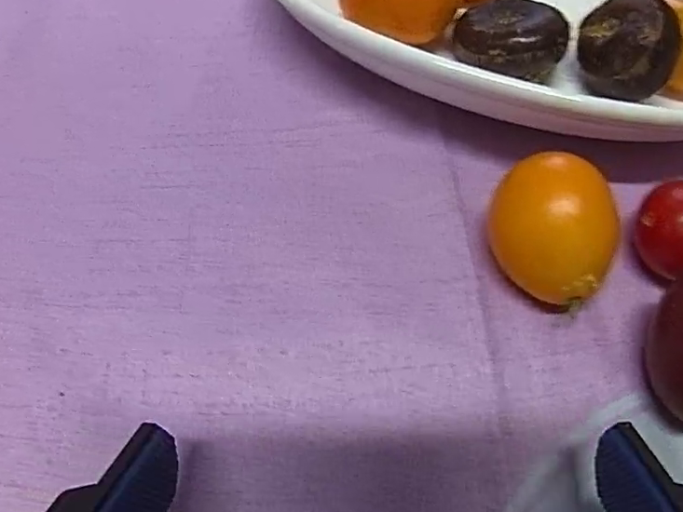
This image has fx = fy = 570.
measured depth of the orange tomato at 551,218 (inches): 5
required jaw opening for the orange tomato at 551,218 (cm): 3
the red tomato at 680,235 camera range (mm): 143
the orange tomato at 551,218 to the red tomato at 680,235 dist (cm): 4
